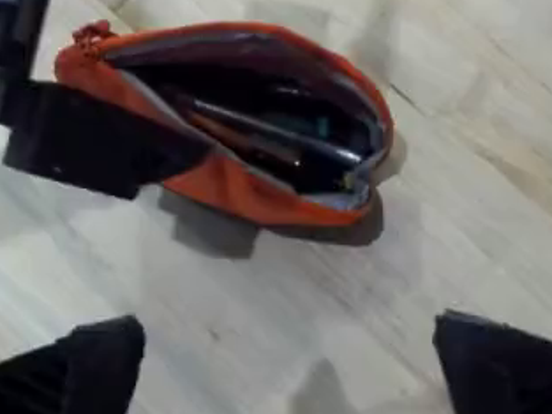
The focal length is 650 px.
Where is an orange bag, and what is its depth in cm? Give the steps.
Position in the image: (228, 53)
Edges: (62, 50), (379, 164)
Size in the image = √((379 - 62)² + (164 - 50)²) = 337 px
Real size ≈ 21.1 cm
Distance = focal length × real size / size in the image = 650 × 21.1 / 337 = 40.7 cm
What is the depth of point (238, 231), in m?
0.455
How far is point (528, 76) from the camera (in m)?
0.426
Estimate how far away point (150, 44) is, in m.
0.377
